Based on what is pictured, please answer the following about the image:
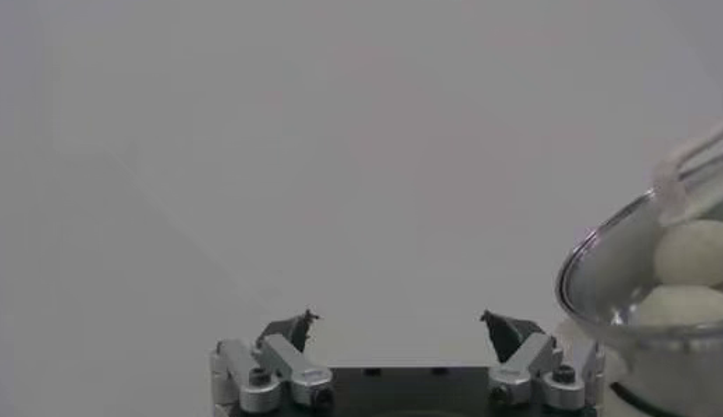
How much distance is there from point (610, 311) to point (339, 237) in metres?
0.35

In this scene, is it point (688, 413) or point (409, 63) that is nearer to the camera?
point (688, 413)

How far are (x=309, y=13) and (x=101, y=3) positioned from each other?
273mm

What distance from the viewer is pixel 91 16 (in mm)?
611

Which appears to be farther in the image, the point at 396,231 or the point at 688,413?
the point at 396,231

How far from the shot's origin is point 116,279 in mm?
648

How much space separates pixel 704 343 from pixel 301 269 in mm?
478

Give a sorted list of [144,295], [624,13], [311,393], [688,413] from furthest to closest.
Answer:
[144,295] → [624,13] → [688,413] → [311,393]

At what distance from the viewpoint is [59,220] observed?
0.64m

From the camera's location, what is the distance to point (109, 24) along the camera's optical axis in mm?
611

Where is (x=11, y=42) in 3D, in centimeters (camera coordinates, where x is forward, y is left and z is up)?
(61.3, 45.8, 21.7)

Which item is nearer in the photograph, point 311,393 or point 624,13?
point 311,393

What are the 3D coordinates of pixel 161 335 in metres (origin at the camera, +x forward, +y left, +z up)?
(0.652, 0.282, -0.179)

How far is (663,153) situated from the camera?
0.60 m

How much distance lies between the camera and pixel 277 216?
2.072ft

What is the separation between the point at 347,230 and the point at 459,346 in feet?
0.75

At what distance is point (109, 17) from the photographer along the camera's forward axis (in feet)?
2.00

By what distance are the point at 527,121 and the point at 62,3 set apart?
63.1cm

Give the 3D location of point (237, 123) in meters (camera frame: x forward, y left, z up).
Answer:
(0.621, 0.166, 0.113)

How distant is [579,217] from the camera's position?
615 mm

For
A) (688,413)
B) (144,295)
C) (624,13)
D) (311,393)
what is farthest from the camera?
(144,295)

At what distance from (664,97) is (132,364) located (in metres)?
0.82

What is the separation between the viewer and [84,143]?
0.63 metres
